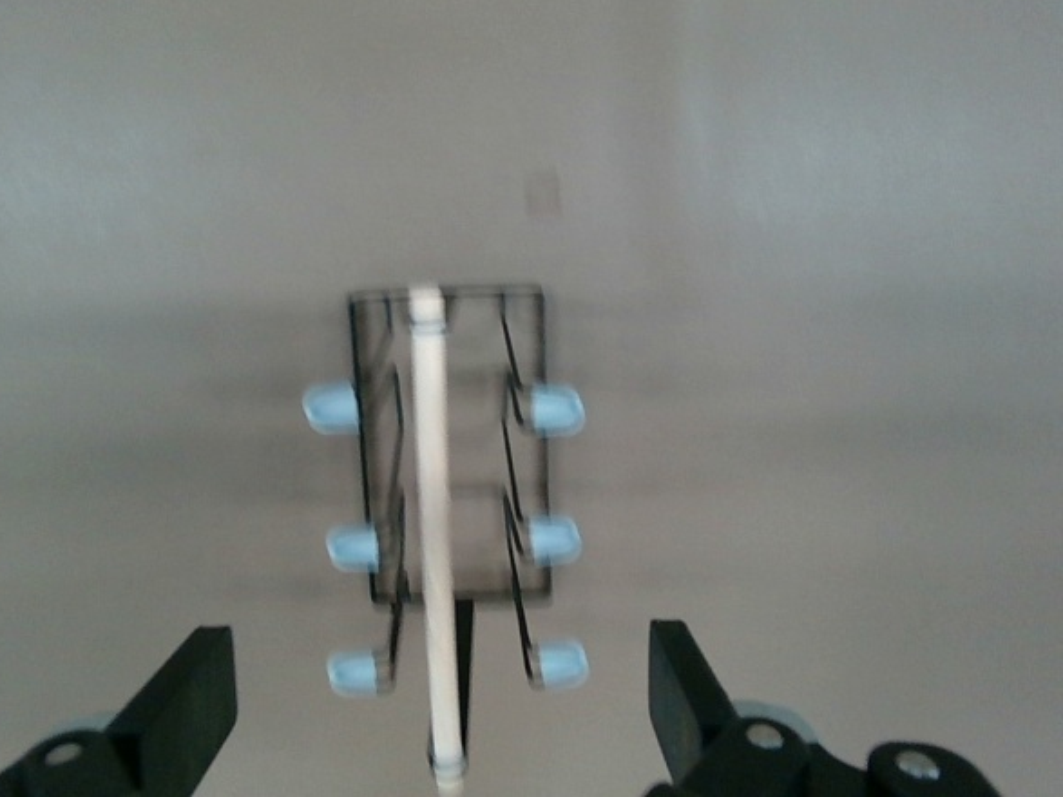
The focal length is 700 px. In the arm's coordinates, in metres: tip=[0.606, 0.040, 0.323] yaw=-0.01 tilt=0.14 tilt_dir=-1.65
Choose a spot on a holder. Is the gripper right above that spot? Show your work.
Holder: pixel (442, 489)
Where the gripper would land: (478, 355)
Error right in the picture: about -0.012 m
Error up in the picture: about -0.024 m
Picture right, in the arm's axes = (cos(yaw), sin(yaw)) = (cos(-0.01), sin(-0.01)) = (1.000, -0.010)
Picture up, in the arm's axes = (-sin(yaw), cos(yaw)) = (0.010, 1.000)
Move = error right * picture right + error up * picture up = -0.012 * (1.000, -0.010) + (-0.024) * (0.010, 1.000) = (-0.012, -0.024) m
New position = tip + move = (0.606, 0.040) + (-0.012, -0.024) = (0.594, 0.016) m
Distance to move = sqrt((-0.012)^2 + (-0.024)^2) = 0.027 m
Lined up (within 0.02 m)? 0.027 >= 0.02, so no
